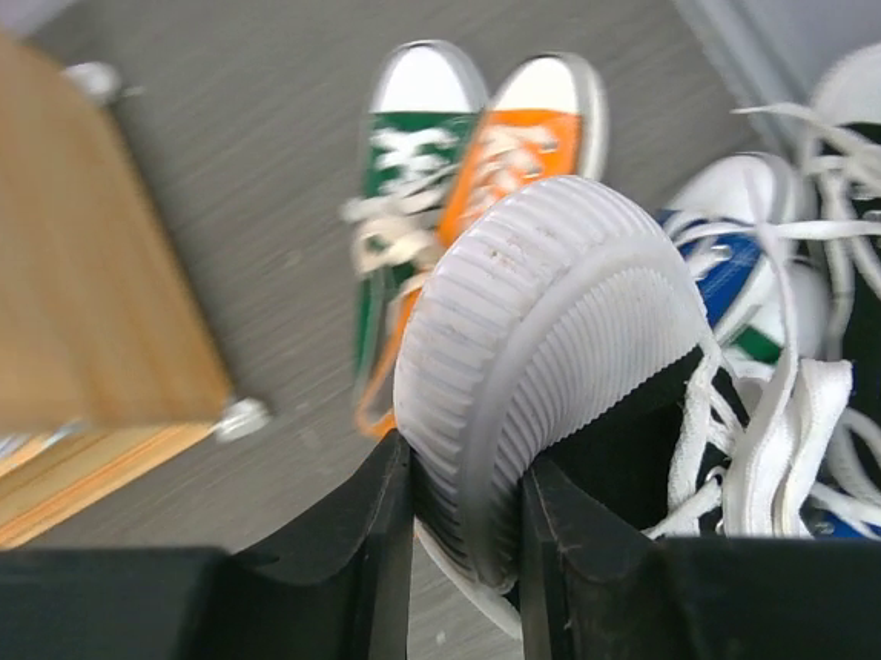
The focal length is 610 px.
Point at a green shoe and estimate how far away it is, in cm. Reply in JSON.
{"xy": [430, 92], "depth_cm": 39.7}
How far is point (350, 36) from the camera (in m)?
0.46
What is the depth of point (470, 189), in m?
0.35
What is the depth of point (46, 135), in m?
0.38
